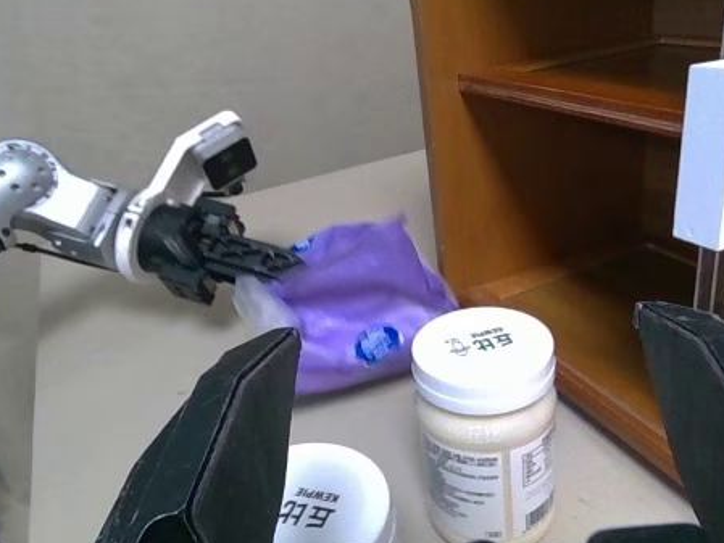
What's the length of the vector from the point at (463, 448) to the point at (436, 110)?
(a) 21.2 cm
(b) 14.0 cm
a
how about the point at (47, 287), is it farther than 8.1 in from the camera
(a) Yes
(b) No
a
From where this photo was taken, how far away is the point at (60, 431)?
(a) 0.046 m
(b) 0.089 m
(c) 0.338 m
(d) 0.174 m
c
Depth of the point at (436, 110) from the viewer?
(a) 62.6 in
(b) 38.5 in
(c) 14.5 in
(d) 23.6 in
c
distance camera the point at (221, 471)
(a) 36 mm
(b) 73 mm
b
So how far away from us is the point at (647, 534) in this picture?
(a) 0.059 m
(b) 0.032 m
a
